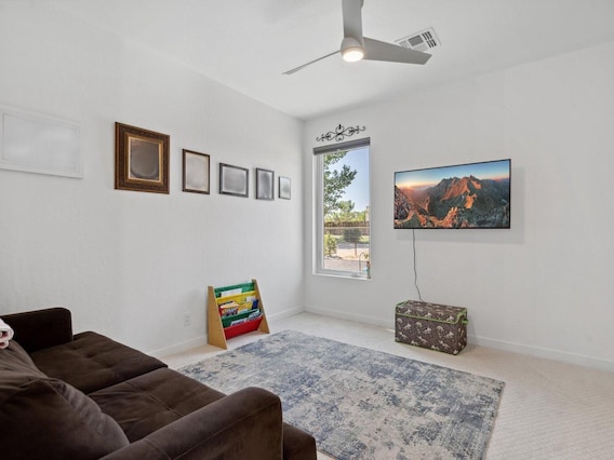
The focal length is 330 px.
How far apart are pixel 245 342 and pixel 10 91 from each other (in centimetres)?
270

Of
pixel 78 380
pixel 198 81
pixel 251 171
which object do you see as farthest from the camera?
pixel 251 171

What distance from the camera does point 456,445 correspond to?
1.74 metres

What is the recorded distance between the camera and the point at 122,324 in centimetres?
266

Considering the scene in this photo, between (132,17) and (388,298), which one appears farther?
(388,298)

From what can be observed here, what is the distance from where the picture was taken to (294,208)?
14.7 feet

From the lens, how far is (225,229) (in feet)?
11.5

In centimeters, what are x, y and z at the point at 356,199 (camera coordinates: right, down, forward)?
(64, -40, 425)

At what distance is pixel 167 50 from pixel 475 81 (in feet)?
9.60

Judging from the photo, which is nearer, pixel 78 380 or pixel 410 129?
pixel 78 380

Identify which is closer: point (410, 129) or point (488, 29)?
point (488, 29)

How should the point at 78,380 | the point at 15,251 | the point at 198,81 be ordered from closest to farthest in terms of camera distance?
the point at 78,380
the point at 15,251
the point at 198,81

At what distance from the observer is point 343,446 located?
1.74 m

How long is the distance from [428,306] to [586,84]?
2.38m

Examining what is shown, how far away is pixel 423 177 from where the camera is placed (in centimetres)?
355

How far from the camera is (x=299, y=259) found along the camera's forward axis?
4.57 metres

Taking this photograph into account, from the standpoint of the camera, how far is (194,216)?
10.5ft

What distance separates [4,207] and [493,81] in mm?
4106

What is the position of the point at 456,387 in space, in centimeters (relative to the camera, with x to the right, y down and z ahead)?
(109, 114, 238)

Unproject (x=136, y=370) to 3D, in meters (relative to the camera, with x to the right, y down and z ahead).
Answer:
(-0.87, 0.72, 1.68)

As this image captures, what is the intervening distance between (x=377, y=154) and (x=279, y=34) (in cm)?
187

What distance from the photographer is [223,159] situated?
3.48 metres

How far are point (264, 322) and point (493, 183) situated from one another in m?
2.74
